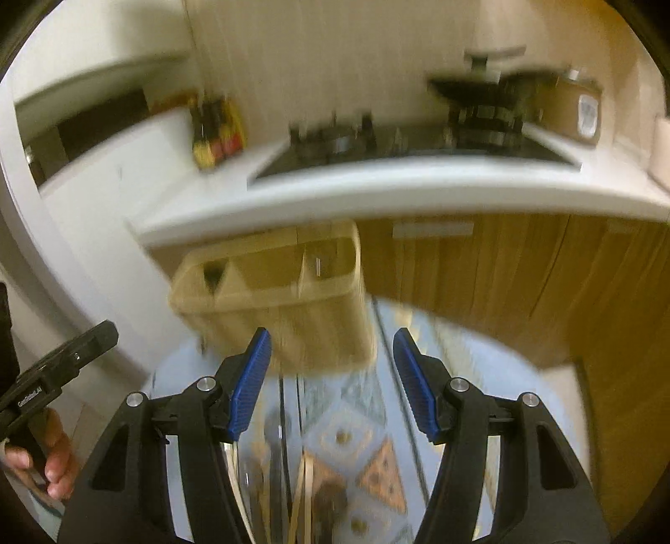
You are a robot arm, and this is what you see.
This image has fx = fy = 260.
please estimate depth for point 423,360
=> Approx. 8.8 centimetres.
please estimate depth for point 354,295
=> Approx. 20.5 centimetres.
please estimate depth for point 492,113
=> Approx. 44.2 centimetres.
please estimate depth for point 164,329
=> Approx. 62.6 centimetres.
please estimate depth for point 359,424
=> Approx. 23.0 centimetres.
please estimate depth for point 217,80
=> Approx. 72.5 centimetres.
